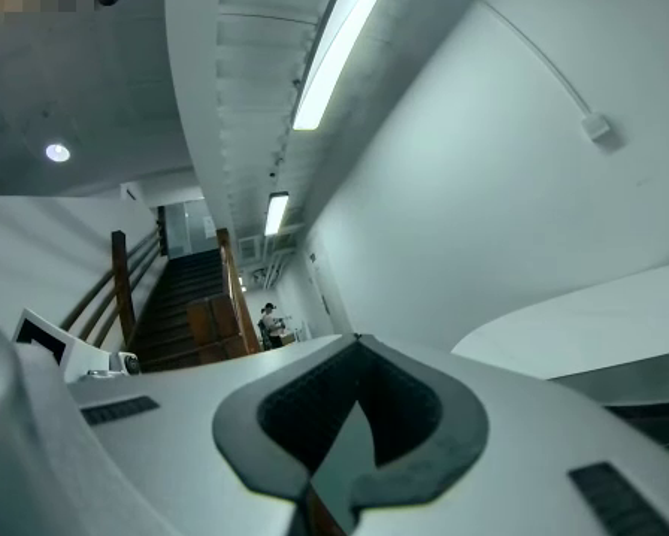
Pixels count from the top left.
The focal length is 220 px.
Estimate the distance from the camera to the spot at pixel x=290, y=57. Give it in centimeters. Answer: Roughly 103.0 cm
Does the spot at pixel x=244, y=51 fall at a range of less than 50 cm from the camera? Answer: No
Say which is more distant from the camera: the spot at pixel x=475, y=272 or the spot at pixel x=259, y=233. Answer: The spot at pixel x=259, y=233
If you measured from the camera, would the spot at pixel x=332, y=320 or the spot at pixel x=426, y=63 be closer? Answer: The spot at pixel x=426, y=63
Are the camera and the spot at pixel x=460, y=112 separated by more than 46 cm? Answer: Yes
